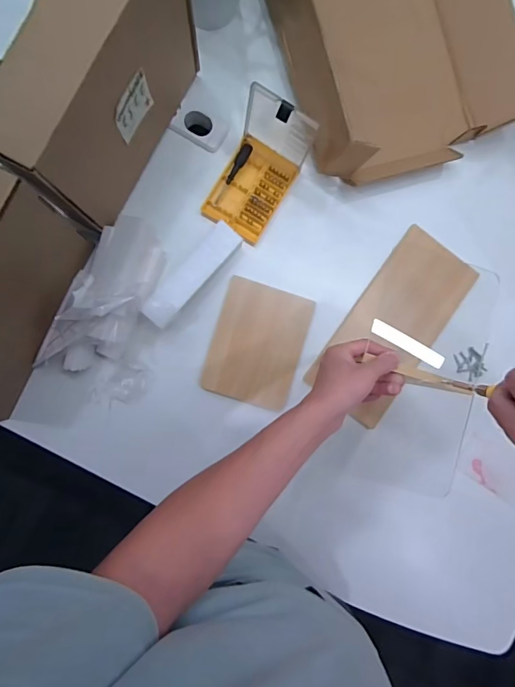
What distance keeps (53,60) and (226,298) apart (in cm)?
39.5

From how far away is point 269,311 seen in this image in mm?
730

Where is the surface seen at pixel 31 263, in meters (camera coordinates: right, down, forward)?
(-0.300, -0.107, 0.552)

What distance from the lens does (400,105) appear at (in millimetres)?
738

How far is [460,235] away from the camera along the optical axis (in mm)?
761

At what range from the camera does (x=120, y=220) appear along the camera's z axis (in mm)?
672

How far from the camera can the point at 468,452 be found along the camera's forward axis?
2.469 feet

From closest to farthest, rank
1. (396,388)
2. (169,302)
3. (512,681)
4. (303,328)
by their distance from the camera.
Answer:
(396,388) → (169,302) → (303,328) → (512,681)

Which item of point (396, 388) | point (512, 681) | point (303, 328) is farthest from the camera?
point (512, 681)

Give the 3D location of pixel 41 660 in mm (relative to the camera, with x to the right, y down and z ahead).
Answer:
(-126, 185, 243)

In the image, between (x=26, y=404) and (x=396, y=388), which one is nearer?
(x=396, y=388)

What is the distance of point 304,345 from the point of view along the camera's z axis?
72.5 cm

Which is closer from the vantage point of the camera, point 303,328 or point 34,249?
point 34,249

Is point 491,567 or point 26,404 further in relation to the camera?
point 491,567

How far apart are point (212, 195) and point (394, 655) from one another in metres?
1.673

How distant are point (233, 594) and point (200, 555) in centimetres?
8.0

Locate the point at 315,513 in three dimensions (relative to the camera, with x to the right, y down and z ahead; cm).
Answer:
(10.4, 30.5, 74.4)

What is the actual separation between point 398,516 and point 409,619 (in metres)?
0.178

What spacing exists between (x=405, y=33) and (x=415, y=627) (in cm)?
105.1

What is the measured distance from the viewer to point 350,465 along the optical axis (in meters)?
0.746

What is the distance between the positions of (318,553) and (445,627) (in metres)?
0.259

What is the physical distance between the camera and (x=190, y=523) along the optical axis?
36.6cm

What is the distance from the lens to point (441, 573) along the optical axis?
753 mm
